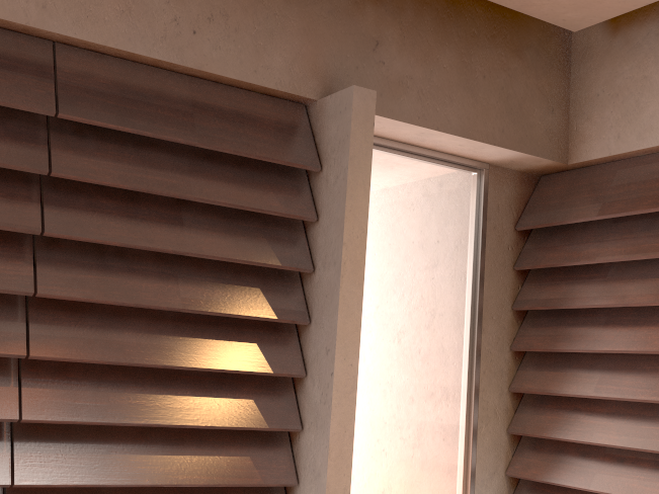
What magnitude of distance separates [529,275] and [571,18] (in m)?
1.21

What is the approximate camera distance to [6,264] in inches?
108

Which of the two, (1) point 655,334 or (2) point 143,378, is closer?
(2) point 143,378

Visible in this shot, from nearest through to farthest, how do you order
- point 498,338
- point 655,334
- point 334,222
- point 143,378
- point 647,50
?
1. point 143,378
2. point 334,222
3. point 655,334
4. point 647,50
5. point 498,338

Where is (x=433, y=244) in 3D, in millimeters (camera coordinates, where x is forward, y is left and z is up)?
(4043, -469, 11)

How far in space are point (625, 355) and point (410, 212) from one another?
1.09 m

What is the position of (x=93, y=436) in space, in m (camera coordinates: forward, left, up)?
(2.87, 0.75, -0.61)

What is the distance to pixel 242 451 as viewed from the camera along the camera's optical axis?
3121mm

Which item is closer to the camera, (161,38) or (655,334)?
(161,38)

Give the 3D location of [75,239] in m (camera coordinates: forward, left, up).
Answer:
(2.82, 0.80, 0.02)

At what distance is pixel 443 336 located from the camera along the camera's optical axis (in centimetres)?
403

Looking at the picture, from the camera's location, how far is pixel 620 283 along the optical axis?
3.76 m

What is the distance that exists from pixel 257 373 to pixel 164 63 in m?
1.13

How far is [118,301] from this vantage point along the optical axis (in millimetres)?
2870

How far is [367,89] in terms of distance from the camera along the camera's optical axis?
3.25 meters

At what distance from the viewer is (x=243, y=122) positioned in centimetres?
325

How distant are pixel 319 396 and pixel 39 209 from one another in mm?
1131

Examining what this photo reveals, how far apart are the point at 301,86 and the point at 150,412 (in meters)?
1.33

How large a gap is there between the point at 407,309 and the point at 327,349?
0.88 metres

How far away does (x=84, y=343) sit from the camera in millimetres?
2828

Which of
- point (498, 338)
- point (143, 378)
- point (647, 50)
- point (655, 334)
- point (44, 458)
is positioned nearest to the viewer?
point (44, 458)

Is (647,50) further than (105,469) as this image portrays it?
Yes

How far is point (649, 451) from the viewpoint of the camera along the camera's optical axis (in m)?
3.49
